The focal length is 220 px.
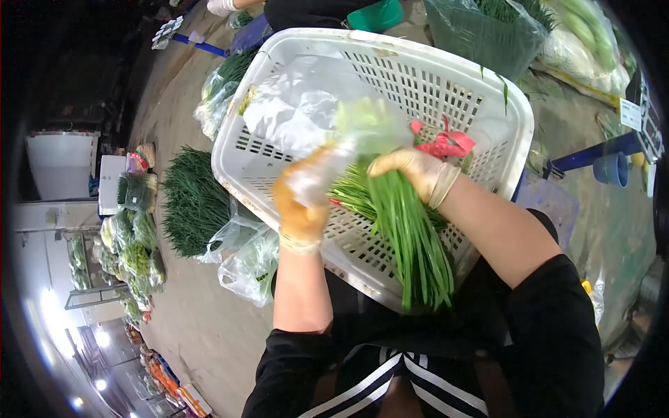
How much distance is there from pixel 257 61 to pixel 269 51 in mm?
49

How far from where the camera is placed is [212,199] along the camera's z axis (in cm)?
51.1

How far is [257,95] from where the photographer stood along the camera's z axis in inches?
10.74

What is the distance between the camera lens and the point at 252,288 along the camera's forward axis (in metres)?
0.700

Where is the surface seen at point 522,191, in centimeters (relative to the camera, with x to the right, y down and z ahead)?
(51.2, -4.2, 45.5)

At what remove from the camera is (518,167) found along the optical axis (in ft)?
0.857

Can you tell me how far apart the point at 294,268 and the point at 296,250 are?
0.027 metres

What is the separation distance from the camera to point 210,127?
961mm

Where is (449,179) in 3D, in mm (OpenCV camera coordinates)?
(133, -33, 247)

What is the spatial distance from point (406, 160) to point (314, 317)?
0.827 feet

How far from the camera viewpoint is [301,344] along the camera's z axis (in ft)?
0.840

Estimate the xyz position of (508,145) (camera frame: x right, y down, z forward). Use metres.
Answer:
(0.313, -0.116, 0.308)

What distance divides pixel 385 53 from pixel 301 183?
15.42 inches

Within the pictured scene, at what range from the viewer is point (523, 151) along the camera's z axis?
254 mm

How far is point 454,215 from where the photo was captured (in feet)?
0.830

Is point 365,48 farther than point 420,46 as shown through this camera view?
Yes

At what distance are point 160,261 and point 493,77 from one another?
7.278ft

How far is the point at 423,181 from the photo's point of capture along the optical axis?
258mm

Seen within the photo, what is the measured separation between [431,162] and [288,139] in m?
0.202
